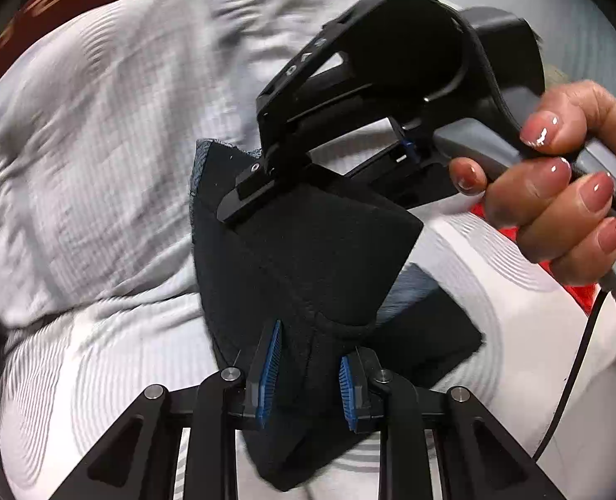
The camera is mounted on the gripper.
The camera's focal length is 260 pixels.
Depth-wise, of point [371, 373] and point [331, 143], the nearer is point [371, 373].
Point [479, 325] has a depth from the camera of three hundred fifteen millimetres.
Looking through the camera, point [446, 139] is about seventy-five millimetres away.
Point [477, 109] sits sixty-five millimetres from the camera.
